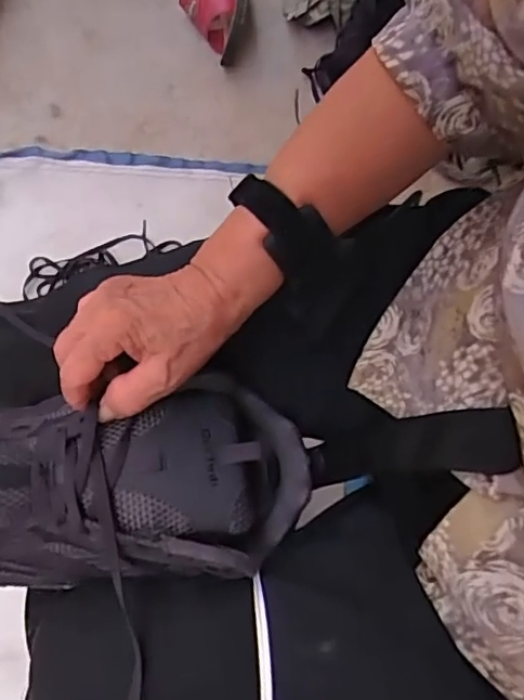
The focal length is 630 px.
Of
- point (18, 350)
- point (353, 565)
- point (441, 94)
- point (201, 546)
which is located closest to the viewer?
point (441, 94)

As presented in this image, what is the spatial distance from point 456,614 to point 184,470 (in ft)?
0.547

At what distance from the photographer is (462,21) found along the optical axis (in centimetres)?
30.2

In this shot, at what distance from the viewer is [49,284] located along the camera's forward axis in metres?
0.792

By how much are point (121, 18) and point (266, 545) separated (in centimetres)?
84.3

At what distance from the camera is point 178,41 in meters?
0.932

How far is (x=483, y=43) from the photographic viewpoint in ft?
0.978

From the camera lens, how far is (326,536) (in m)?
0.436

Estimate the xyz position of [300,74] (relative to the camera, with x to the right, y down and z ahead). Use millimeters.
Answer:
(57, -417, 930)

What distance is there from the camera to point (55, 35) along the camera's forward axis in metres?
0.877

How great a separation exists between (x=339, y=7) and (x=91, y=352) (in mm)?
795

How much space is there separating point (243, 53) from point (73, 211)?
35.9 cm

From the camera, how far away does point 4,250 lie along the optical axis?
794mm

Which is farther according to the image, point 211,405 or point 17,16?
point 17,16

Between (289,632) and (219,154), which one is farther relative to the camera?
(219,154)

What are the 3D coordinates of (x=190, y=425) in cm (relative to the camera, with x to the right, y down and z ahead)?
(-4.6, 4.5, 39.1)

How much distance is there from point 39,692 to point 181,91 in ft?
2.538

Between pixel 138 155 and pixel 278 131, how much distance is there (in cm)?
20.8

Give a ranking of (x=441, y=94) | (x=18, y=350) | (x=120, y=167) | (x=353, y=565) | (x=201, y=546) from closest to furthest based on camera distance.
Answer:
(x=441, y=94) → (x=201, y=546) → (x=353, y=565) → (x=18, y=350) → (x=120, y=167)

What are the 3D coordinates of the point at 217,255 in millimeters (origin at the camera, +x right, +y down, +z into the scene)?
(-27, -56, 367)

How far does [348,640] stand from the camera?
0.380 meters

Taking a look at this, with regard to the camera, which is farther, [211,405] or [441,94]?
[211,405]

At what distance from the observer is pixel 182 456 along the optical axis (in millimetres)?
383
